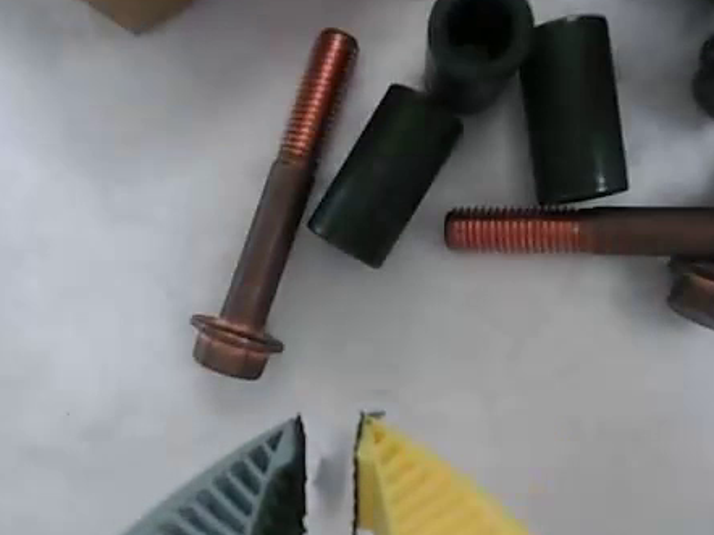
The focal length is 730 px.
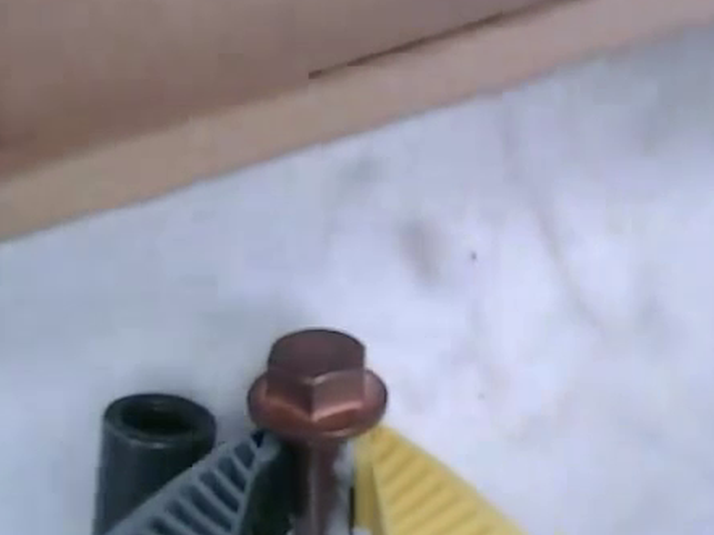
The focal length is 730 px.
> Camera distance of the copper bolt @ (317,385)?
about 10.4 cm
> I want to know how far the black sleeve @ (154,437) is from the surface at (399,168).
about 5.9 cm
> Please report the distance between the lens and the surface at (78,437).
about 12.8 cm
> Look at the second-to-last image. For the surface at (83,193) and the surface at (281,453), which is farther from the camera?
the surface at (83,193)
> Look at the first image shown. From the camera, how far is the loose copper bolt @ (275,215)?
about 15.2 cm
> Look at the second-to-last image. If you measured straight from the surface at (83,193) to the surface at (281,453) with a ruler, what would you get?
about 8.3 cm
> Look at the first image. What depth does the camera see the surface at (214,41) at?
about 16.2 cm
